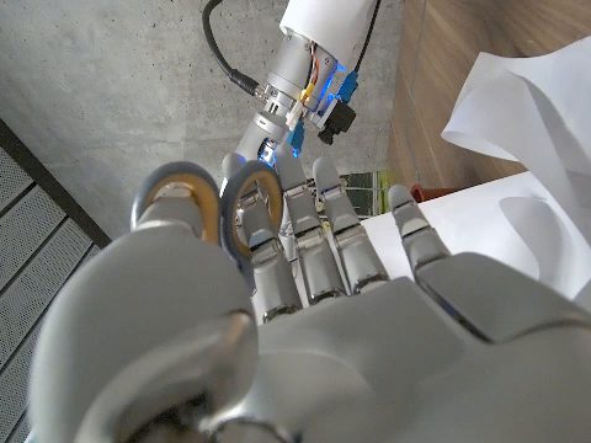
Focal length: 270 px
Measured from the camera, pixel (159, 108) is 101 cm away.
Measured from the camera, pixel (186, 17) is 81 cm away.
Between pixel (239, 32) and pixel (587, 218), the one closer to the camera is pixel (587, 218).
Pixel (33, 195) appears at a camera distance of 123 cm.
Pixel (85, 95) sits 100 cm from the camera.
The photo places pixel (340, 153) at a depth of 105 cm.
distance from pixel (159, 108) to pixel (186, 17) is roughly 32 cm
